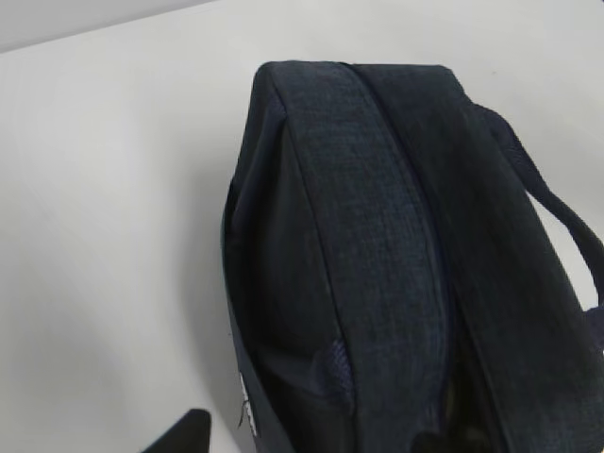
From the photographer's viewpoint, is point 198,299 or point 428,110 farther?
point 198,299

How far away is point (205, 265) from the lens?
14.87 inches

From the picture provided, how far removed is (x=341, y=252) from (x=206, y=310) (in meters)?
0.209

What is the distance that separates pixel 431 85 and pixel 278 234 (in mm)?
109

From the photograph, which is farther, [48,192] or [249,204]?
[48,192]

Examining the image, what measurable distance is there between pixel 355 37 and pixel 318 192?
1.254 feet

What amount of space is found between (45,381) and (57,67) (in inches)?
10.83

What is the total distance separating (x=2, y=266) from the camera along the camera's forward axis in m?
0.348

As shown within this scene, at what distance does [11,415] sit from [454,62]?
52.9cm

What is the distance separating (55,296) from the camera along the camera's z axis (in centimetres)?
34.6

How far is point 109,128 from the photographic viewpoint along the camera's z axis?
414mm

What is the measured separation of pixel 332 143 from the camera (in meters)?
0.204

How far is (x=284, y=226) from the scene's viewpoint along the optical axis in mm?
217

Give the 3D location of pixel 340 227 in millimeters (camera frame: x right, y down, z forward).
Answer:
(15, 7, 187)

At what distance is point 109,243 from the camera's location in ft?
1.215

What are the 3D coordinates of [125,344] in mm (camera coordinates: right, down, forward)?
(-129, 97, 341)

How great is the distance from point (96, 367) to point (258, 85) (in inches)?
9.17

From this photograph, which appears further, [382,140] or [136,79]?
[136,79]

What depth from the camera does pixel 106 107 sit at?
1.385ft

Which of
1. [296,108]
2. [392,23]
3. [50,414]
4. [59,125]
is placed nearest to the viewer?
[296,108]

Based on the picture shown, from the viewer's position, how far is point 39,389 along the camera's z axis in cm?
31.9

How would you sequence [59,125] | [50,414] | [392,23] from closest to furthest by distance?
[50,414] < [59,125] < [392,23]

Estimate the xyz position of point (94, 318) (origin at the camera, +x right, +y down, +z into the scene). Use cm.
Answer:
(-15.3, 7.9, 34.5)
